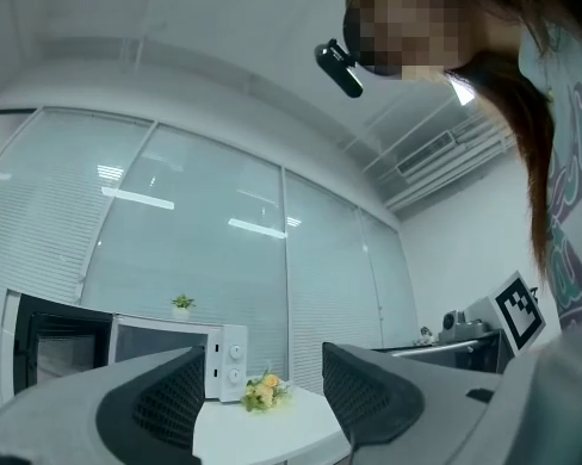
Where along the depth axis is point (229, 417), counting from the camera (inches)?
Close to 11.7 in.

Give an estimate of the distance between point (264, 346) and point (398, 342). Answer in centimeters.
Close to 165.7 cm.

